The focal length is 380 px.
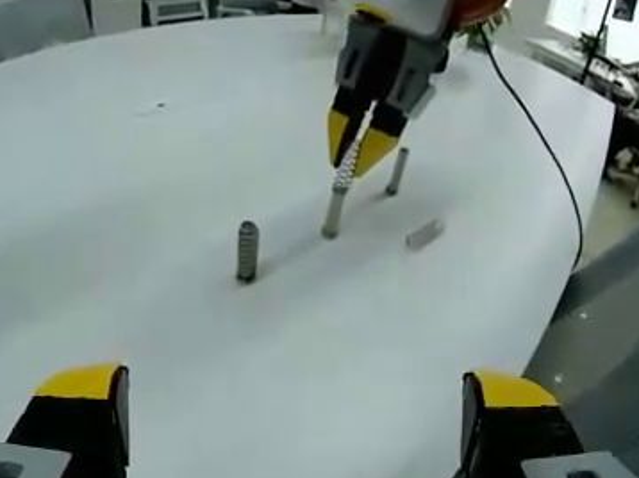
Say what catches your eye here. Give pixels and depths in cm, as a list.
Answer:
- loose spring (423, 234): 38.0 cm

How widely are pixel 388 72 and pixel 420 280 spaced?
18.7cm

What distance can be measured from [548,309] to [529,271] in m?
0.05

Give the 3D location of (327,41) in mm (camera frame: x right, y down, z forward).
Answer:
(27, -563, 979)

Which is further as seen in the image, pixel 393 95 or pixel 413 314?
pixel 413 314

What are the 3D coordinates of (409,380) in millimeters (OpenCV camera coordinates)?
(67, 106, 261)

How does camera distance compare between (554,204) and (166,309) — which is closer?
(166,309)

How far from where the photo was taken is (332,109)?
0.983 feet

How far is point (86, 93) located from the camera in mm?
538

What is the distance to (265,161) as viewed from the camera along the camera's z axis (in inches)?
17.66

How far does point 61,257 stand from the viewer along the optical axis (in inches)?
11.20

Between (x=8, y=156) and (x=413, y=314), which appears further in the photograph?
(x=8, y=156)

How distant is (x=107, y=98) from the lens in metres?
0.53

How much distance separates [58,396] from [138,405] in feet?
0.55

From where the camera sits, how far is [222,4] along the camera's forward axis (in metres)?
1.82

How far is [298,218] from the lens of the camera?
0.38 m

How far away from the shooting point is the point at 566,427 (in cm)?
7.4

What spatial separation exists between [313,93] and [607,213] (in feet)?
8.15
